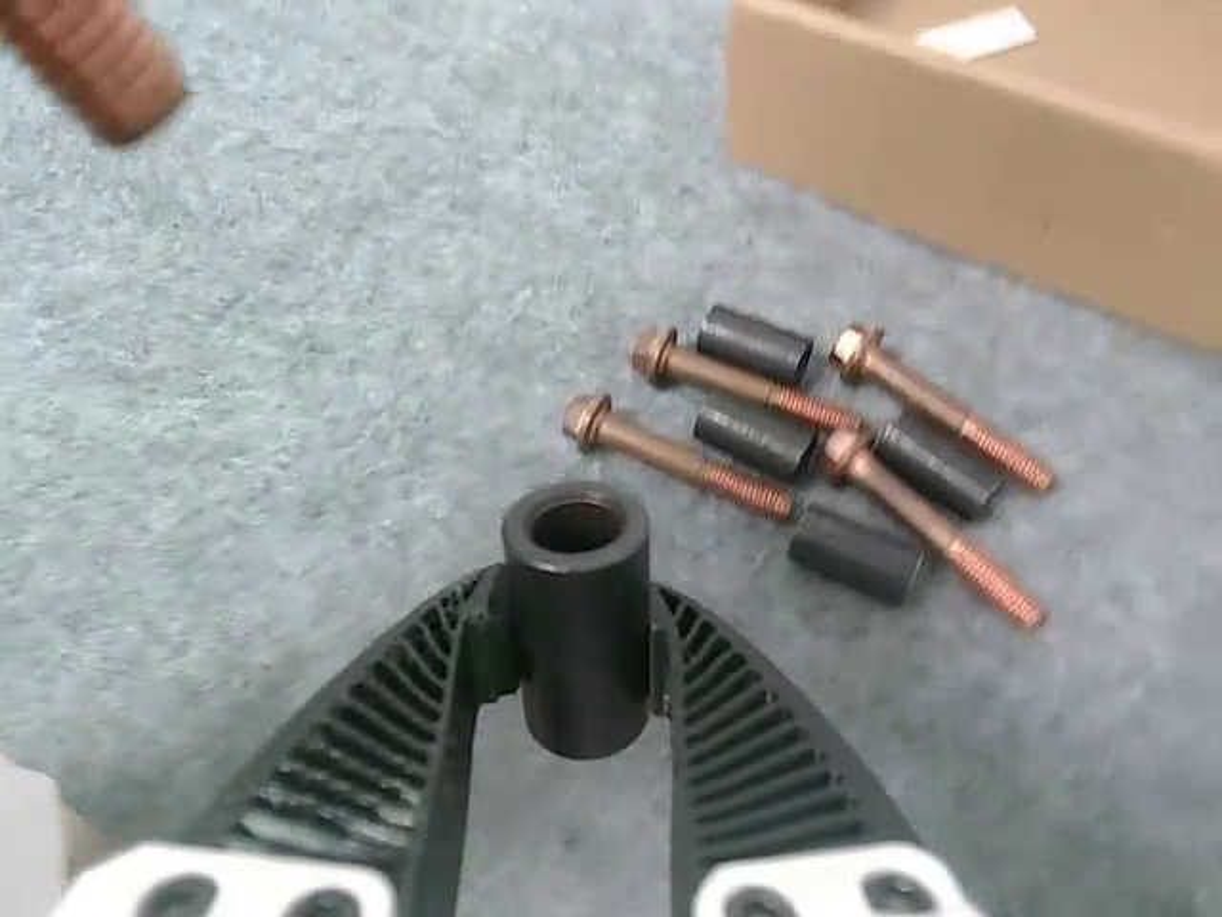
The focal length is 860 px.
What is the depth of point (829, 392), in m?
0.278
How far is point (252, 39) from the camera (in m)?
0.399
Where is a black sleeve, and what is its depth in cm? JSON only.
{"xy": [575, 575], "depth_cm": 11.3}
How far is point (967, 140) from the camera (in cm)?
26.2
